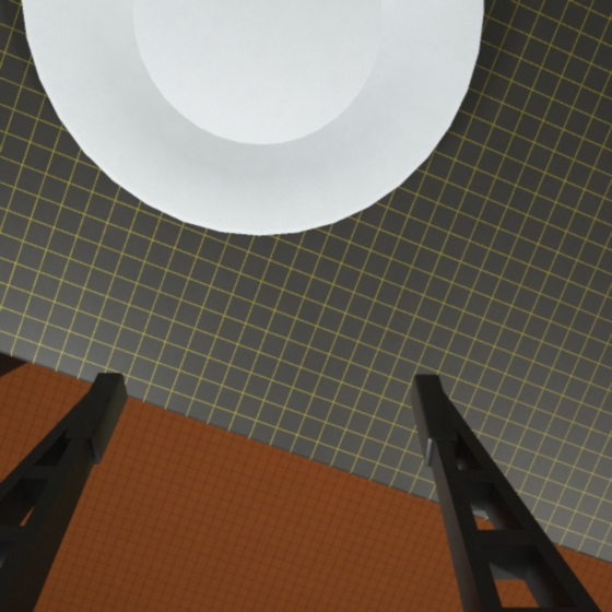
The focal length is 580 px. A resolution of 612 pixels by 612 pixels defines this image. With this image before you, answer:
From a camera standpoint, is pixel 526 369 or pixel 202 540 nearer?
pixel 526 369

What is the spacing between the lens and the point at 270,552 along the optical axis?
1.317 metres

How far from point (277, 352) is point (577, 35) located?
24.7cm

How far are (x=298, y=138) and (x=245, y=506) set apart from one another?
44.50 inches

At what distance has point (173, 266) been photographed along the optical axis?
1.065 feet

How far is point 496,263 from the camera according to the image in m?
0.337

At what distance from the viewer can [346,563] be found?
52.49 inches

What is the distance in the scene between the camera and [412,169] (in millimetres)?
305

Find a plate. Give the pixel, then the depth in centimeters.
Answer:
(256, 98), 31.2 centimeters

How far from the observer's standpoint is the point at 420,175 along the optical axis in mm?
328

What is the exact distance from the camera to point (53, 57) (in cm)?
28.8

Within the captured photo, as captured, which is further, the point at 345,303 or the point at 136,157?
the point at 345,303

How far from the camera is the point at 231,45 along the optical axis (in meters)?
0.308

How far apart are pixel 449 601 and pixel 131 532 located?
29.83 inches

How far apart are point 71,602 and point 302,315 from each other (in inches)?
50.55

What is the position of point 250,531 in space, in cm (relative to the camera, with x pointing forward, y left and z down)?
(130.7, 12.5, 51.1)

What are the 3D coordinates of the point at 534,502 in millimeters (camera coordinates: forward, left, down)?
(358, -142, 122)

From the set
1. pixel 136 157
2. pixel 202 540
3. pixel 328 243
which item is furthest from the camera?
pixel 202 540
